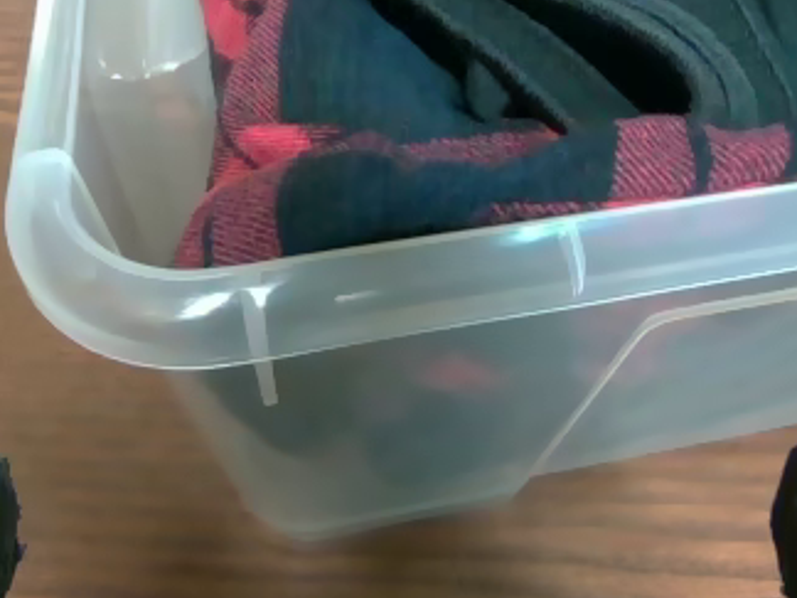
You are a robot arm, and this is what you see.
- Exercise: find the lateral displacement from the fingertips to the container located at column 402, row 375.
- Right by 5 millimeters.
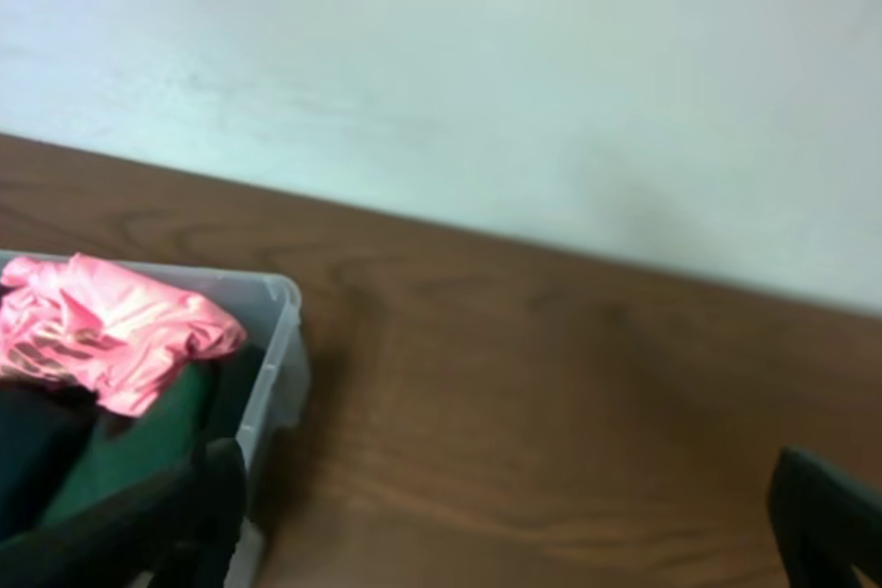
- Exercise: find the lateral displacement from the fingertips to the container located at column 258, row 296.
- Left by 223 millimeters.
